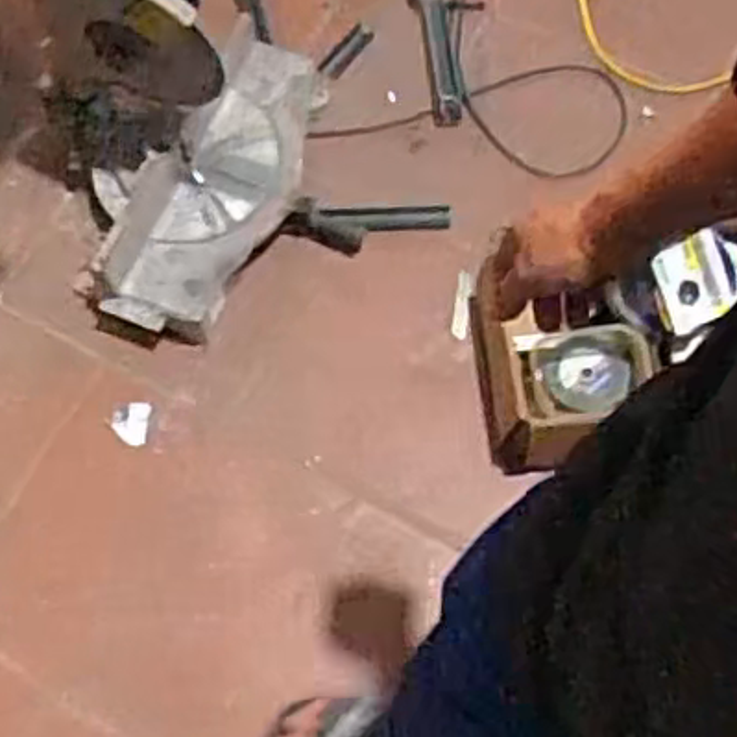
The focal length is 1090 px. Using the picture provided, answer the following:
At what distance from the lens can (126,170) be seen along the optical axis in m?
1.542

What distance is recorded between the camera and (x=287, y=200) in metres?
1.547

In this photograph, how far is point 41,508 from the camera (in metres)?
1.453

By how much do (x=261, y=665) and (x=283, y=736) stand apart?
0.413 feet

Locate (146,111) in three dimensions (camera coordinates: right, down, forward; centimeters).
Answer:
(-31.3, -36.4, 150.4)

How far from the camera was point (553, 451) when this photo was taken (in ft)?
4.596

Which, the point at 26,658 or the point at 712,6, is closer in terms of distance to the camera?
the point at 26,658

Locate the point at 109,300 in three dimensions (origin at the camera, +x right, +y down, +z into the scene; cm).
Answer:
(-35.7, -9.4, 148.2)

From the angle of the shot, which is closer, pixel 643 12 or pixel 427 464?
pixel 427 464

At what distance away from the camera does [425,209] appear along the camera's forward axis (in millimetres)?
1588

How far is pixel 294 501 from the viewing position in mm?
1451

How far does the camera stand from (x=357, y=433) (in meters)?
1.496

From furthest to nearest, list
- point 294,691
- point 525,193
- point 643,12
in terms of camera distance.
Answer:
point 643,12 > point 525,193 > point 294,691

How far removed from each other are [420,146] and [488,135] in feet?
0.353

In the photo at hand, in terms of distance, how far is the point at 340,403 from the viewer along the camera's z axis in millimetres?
1504

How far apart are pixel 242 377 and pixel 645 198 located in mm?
874

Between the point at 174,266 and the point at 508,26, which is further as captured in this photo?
the point at 508,26

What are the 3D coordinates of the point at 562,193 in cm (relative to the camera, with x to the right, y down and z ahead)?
(28.5, -26.1, 163.1)

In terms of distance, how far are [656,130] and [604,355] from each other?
1.453ft

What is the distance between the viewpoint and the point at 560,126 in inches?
65.28

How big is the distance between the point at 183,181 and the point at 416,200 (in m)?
0.341

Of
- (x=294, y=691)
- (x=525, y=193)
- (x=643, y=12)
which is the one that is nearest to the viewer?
(x=294, y=691)

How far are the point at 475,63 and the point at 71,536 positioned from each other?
0.929m
